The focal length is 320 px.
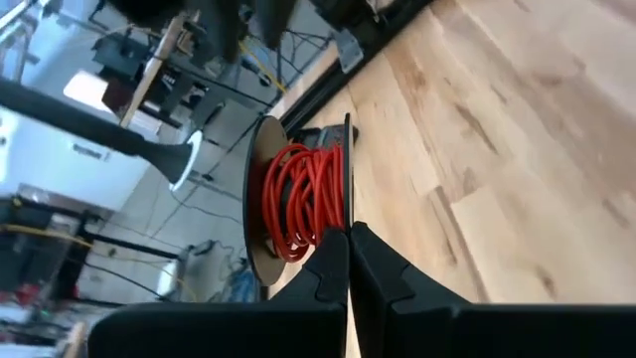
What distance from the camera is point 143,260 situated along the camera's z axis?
10.233 ft

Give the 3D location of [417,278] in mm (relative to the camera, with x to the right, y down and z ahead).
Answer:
(20, 20, 66)

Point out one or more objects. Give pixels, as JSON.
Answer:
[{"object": "thin red wire", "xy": [306, 197]}]

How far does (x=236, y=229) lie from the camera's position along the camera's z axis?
8.773 feet

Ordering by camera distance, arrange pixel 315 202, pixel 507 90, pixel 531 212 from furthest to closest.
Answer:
1. pixel 507 90
2. pixel 531 212
3. pixel 315 202

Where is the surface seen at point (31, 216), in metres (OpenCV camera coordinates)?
(-2.030, 0.239, 2.235)

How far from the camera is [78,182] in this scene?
4615 mm

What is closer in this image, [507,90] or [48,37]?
[507,90]

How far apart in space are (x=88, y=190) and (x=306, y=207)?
18.735 ft

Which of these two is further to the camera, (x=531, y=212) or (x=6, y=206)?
(x=6, y=206)

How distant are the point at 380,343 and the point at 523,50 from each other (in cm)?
43.3

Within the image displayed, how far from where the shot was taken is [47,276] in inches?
86.47

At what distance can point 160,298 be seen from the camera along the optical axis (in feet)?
9.143

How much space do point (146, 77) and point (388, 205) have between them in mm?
2862

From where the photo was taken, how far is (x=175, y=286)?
2.730 metres

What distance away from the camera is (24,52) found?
11.745ft

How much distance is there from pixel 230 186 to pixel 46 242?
142.8 centimetres

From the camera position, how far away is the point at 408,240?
0.403 meters
